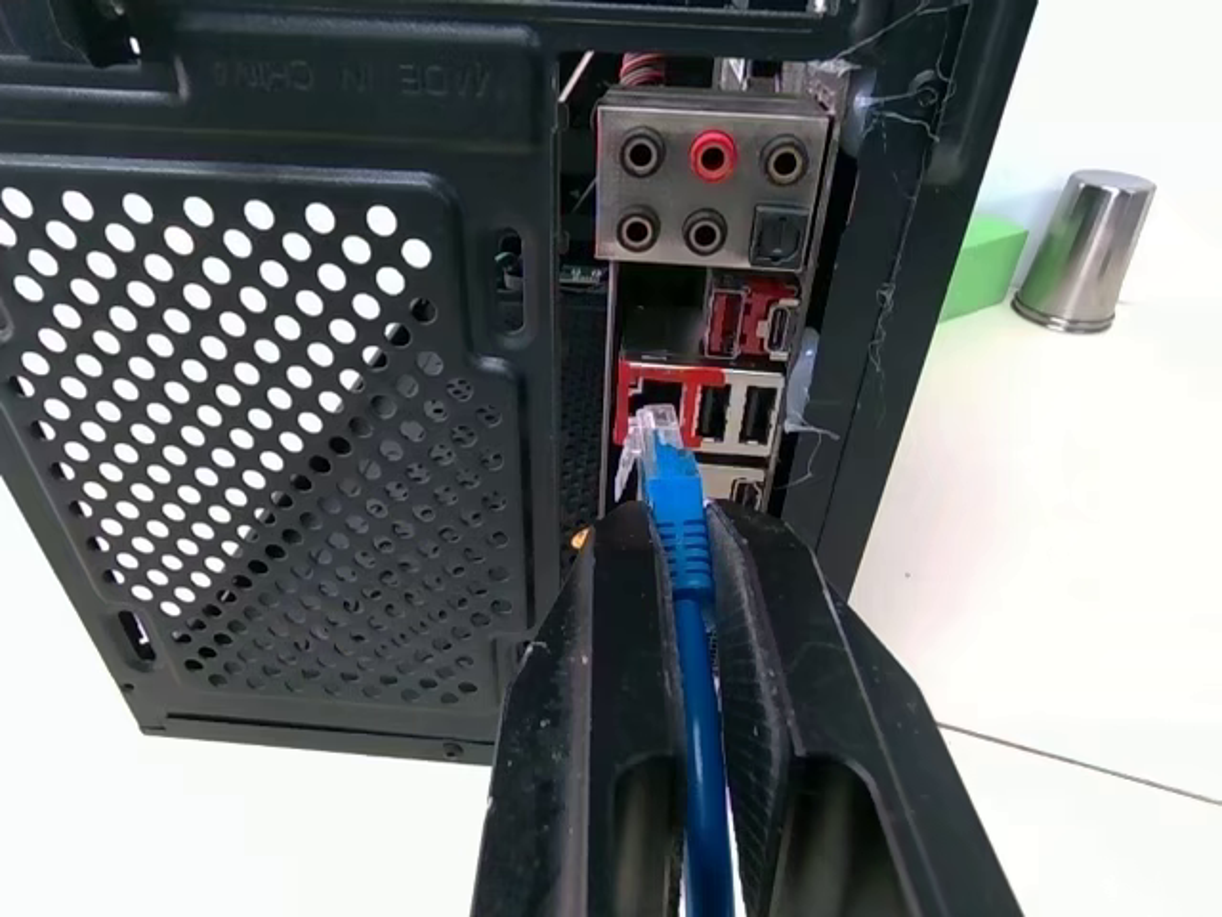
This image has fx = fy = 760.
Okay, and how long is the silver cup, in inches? Probably 3.7 inches.
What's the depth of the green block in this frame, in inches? 17.9 inches or so.
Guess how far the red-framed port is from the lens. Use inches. It's roughly 5.6 inches from the lens.
